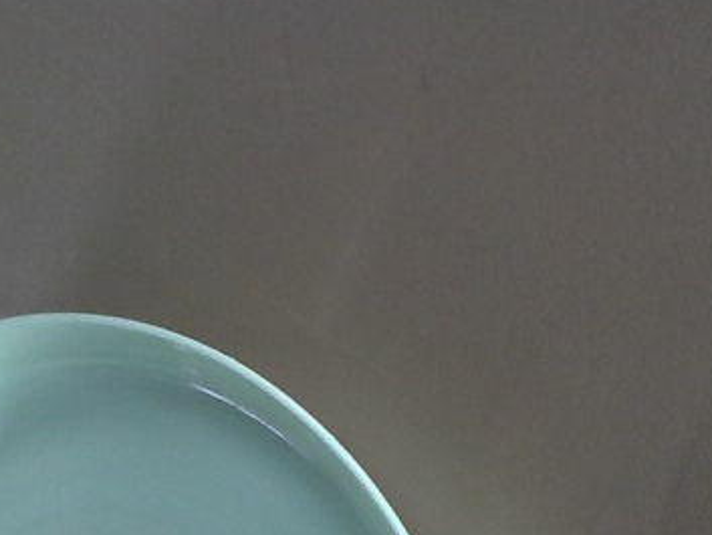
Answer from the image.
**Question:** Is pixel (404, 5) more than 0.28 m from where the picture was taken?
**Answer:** No.

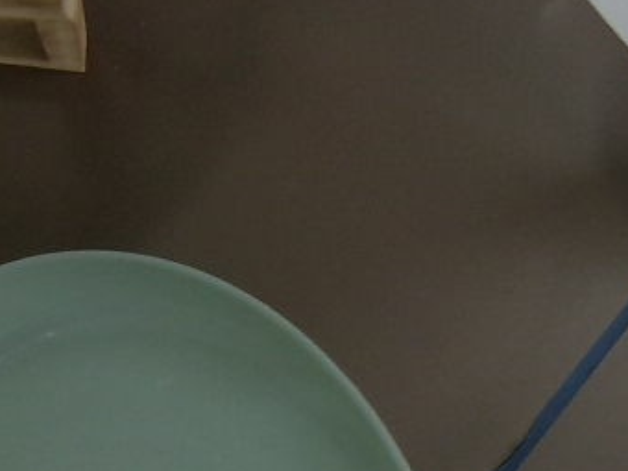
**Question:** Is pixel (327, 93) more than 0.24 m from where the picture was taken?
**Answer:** Yes.

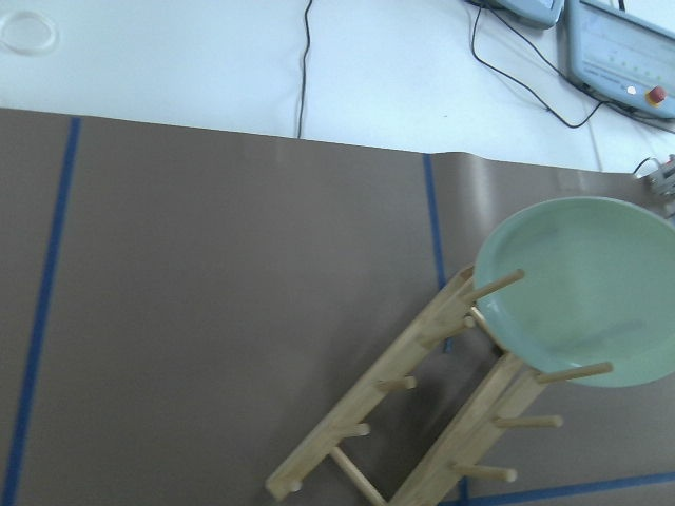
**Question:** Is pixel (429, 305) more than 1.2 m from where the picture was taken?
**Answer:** No.

